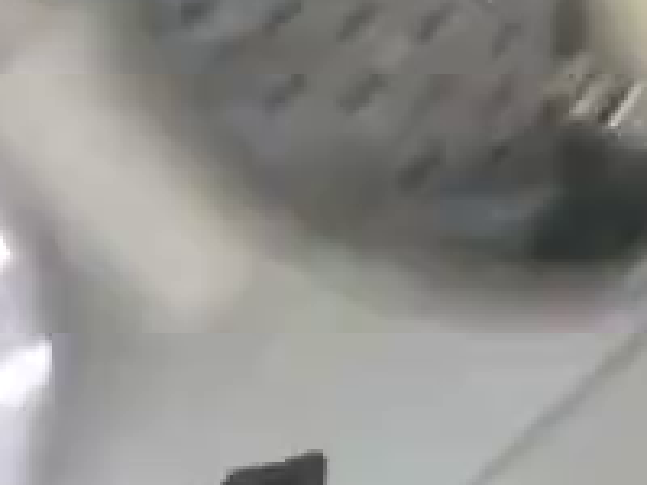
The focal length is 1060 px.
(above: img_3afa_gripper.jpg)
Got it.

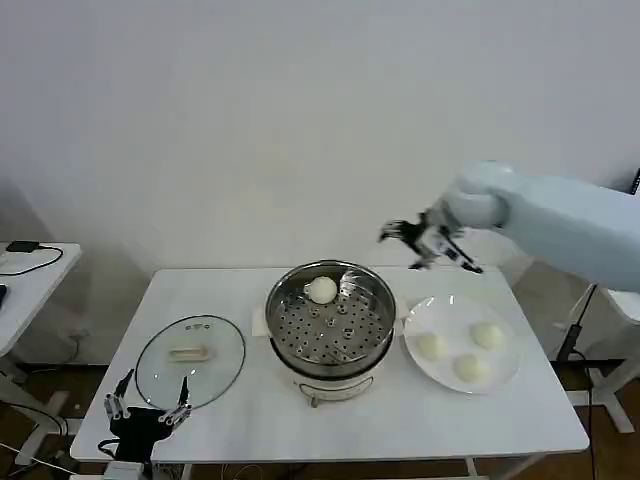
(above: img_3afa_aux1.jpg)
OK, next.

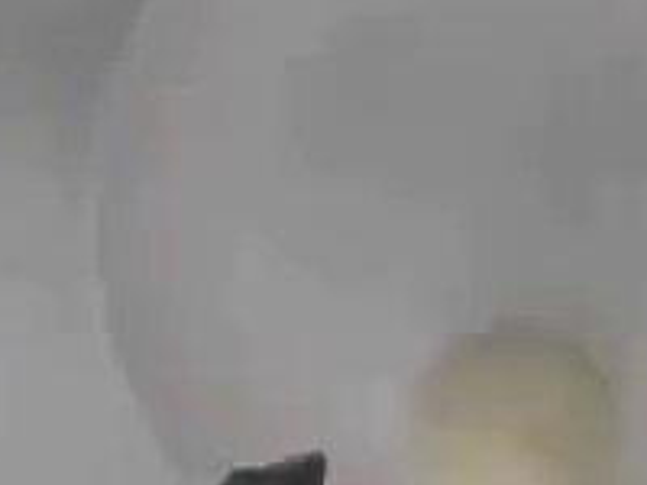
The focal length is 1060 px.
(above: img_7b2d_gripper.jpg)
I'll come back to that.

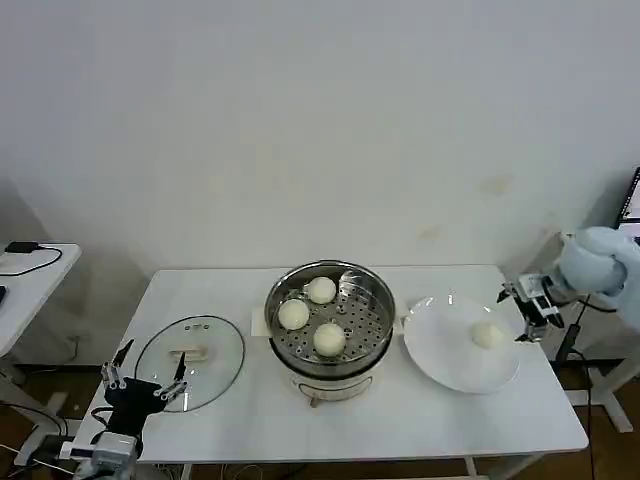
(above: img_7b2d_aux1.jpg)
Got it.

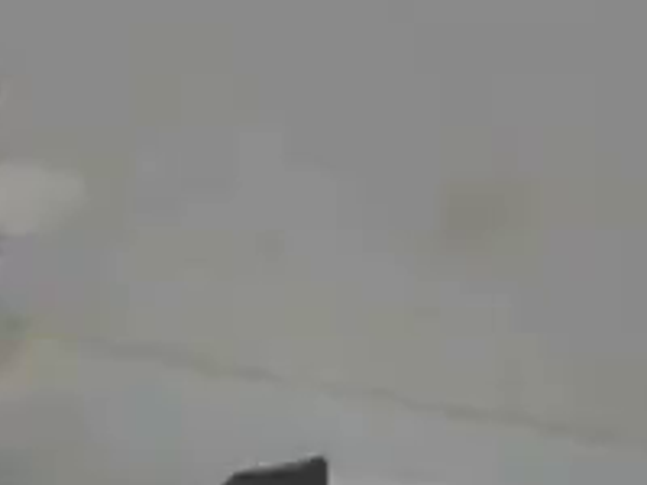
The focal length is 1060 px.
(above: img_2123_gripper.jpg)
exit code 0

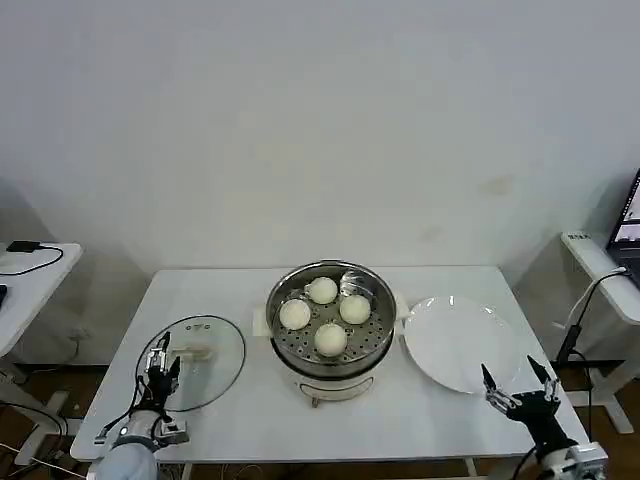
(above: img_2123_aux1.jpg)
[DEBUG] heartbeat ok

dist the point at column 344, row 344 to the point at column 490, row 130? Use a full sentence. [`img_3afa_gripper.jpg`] Measured in 3D, the distance from the point at column 344, row 344 to the point at column 490, row 130 is 19.7 centimetres.
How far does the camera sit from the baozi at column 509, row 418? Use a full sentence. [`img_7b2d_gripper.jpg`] The baozi at column 509, row 418 appears at a camera distance of 40.7 centimetres.
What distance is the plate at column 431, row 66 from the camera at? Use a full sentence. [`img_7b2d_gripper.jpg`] In camera coordinates, the plate at column 431, row 66 has a depth of 38.9 centimetres.
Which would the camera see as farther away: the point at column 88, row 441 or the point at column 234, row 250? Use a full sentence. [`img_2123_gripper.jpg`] Measured from the camera, the farther of the point at column 88, row 441 and the point at column 234, row 250 is the point at column 234, row 250.
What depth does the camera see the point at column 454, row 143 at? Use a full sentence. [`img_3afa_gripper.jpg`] The point at column 454, row 143 lies at roughly 34.5 centimetres from the camera.
